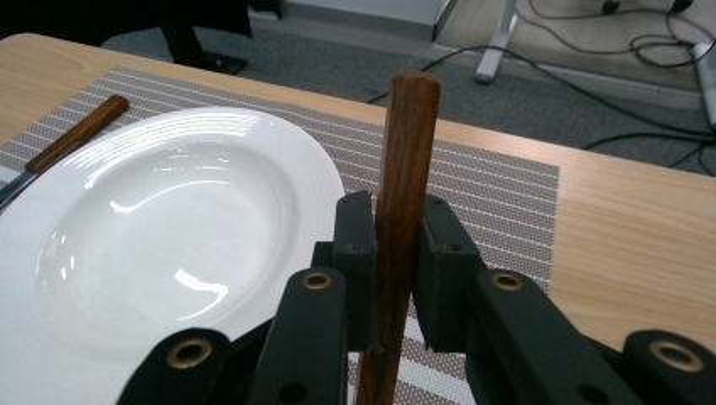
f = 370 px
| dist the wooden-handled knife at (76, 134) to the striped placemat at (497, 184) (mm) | 347 |
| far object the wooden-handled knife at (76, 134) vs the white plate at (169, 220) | wooden-handled knife |
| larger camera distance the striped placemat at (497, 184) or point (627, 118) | point (627, 118) |
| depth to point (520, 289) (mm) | 67 |
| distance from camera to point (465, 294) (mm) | 74 |
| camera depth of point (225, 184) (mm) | 269 |
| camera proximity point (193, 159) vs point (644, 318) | point (644, 318) |
